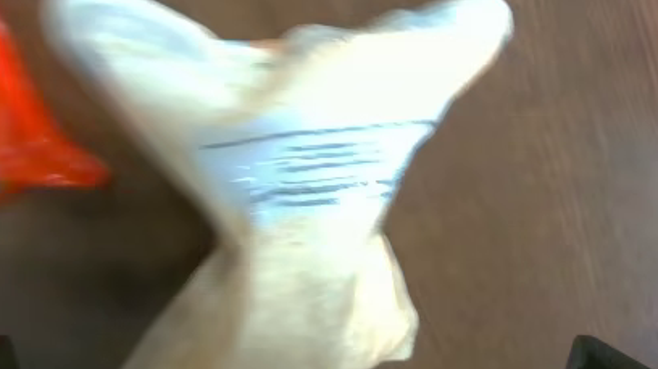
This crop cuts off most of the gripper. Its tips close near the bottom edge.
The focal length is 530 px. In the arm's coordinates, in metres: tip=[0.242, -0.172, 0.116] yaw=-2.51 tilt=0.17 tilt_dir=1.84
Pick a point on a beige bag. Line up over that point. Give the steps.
Beige bag: at (286, 126)
Spot straight below the gripper: (311, 183)
Offset right in the picture ≈ -0.008 m
Offset up in the picture ≈ 0.013 m
Picture right, in the arm's axes = (cos(yaw), sin(yaw)) = (cos(-2.51), sin(-2.51)) = (-0.807, -0.590)
Picture up, in the arm's axes = (-sin(yaw), cos(yaw)) = (0.590, -0.807)
Move = offset right × picture right + offset up × picture up = -0.008 × (-0.807, -0.590) + 0.013 × (0.590, -0.807) = (0.014, -0.006) m
New position = tip + move = (0.242, -0.172) + (0.014, -0.006) = (0.256, -0.178) m
Length of the move = √(0.014² + (-0.006)²) = 0.015 m
Already lined up (within 0.02 m)? 0.015 < 0.02, so yes
